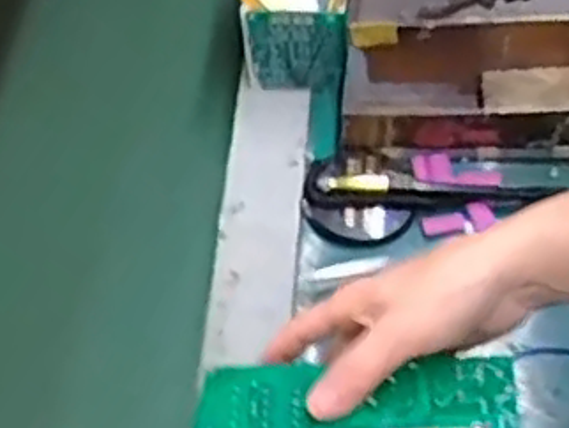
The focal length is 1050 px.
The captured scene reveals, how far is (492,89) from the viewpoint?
64.1cm

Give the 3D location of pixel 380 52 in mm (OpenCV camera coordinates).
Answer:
(61, -102, 657)

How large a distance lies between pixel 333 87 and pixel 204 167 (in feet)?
0.326

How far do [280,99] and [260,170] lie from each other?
66 mm

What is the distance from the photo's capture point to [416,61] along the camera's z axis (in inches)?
25.79

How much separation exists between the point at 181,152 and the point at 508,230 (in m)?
0.286

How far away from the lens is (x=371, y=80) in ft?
2.191

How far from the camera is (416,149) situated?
2.117 ft

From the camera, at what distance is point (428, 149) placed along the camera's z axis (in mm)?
644

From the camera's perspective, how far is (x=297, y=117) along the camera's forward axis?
68.0 centimetres

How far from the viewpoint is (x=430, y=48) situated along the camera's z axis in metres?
0.645

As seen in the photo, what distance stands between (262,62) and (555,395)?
0.289m

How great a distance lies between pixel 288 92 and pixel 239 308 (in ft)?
0.570

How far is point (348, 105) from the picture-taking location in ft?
2.223

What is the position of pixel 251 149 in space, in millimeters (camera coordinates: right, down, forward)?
(-20, -41, 665)

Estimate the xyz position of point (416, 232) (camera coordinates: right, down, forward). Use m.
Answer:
(0.077, 0.011, 0.609)

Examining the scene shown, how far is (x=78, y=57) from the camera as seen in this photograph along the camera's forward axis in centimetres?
71.7

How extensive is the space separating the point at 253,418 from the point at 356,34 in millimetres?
288
